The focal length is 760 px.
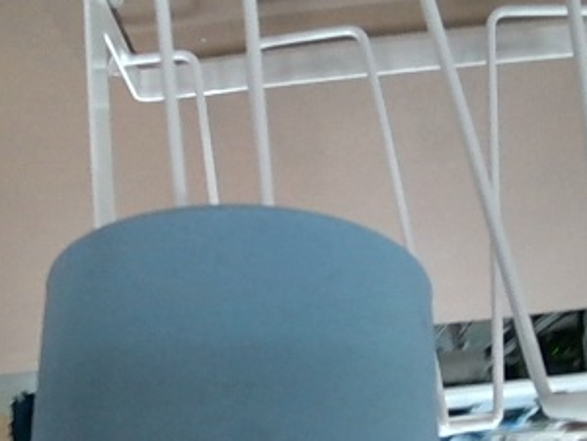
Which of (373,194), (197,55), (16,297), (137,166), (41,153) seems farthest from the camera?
(16,297)

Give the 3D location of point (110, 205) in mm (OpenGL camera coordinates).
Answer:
(-56, 4, -233)

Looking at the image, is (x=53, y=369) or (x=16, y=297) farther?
(x=16, y=297)

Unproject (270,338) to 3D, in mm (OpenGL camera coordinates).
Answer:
(-3, -15, -97)

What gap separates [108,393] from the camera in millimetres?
97

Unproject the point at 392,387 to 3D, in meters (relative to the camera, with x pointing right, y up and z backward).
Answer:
(0.014, -0.023, -0.104)

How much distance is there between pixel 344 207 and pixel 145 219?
1.252ft

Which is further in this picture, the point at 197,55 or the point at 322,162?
the point at 322,162

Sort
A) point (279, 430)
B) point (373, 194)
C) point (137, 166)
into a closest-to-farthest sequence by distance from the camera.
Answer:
point (279, 430) → point (137, 166) → point (373, 194)

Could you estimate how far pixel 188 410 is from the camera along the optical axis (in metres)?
0.09

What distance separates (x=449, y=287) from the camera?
0.71 m

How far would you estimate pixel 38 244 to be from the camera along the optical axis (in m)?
0.49

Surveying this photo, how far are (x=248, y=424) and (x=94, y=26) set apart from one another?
18.3 cm

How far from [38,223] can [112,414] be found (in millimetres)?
382

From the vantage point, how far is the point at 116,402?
0.316 ft

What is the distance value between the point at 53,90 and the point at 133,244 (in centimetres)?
23.6

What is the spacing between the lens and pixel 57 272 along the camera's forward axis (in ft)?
0.37

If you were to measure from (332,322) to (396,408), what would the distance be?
1.6 cm

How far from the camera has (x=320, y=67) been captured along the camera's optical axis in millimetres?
309

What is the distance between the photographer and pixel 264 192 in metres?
0.24

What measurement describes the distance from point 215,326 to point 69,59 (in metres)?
0.23

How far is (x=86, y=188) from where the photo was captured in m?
0.41

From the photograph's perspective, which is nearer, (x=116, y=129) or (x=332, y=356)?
(x=332, y=356)
